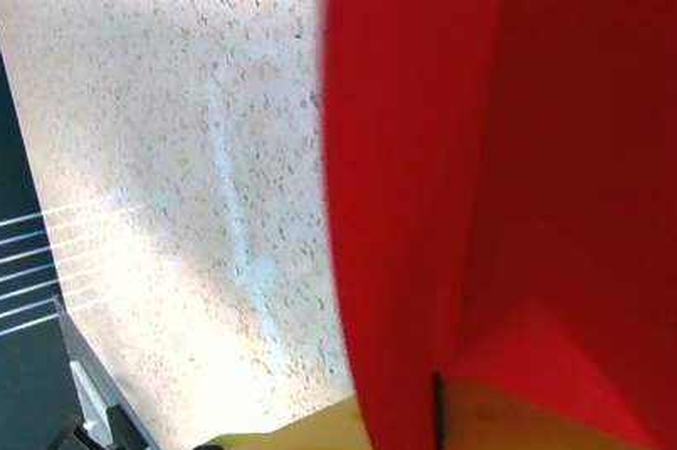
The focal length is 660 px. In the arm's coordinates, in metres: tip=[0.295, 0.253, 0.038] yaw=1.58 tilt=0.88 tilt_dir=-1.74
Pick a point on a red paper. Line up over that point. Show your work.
Red paper: pixel (642, 64)
Where the gripper would land: (523, 361)
Error right in the image ≈ 0.012 m
Error up in the image ≈ 0.048 m
Image right, in the arm's axes = (cos(yaw), sin(yaw)) = (cos(1.58), sin(1.58)) = (-0.009, 1.000)
Image up, in the arm's axes = (-sin(yaw), cos(yaw)) = (-1.000, -0.009)
Move = error right × image right + error up × image up = 0.012 × (-0.009, 1.000) + 0.048 × (-1.000, -0.009) = (-0.048, 0.012) m
New position = tip + move = (0.295, 0.253) + (-0.048, 0.012) = (0.247, 0.265) m
Distance to move = √((-0.048)² + 0.012²) = 0.049 m
Lined up before moving (within 0.02 m)? 0.049 ≥ 0.02, so no
